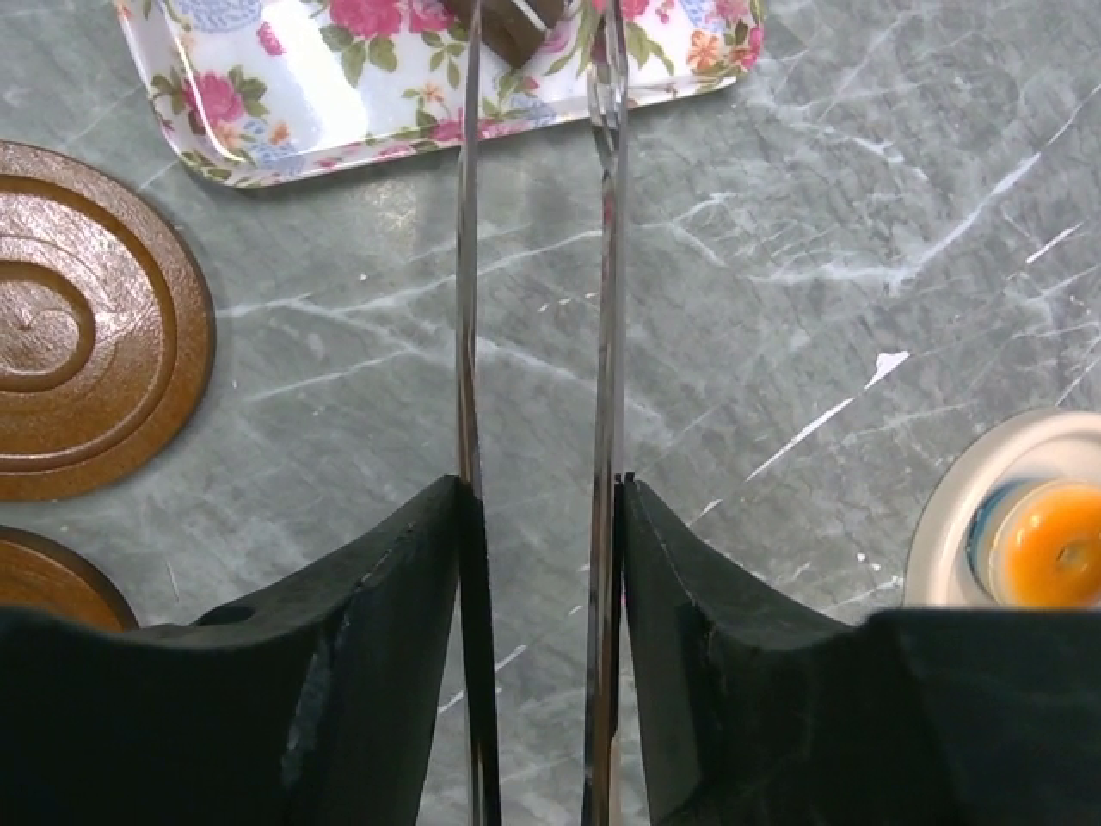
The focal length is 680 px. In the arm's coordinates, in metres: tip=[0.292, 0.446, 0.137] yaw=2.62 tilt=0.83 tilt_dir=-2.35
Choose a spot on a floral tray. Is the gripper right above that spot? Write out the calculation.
Floral tray: pixel (269, 90)
Where the gripper would land: (475, 433)
Gap right in the image: about -0.068 m
Gap up in the image: about 0.118 m
Image right, in the arm's axes = (cos(yaw), sin(yaw)) = (cos(2.62), sin(2.62)) = (-0.867, 0.498)
Image up, in the arm's axes = (-sin(yaw), cos(yaw)) = (-0.498, -0.867)
Move = gap right * image right + gap up * image up = -0.068 * (-0.867, 0.498) + 0.118 * (-0.498, -0.867) = (0.000, -0.136) m
New position = tip + move = (0.292, 0.446) + (0.000, -0.136) = (0.292, 0.310) m
Distance to move = sqrt(0.000^2 + (-0.136)^2) = 0.136 m
Lined up (within 0.02 m)? 0.136 >= 0.02, so no
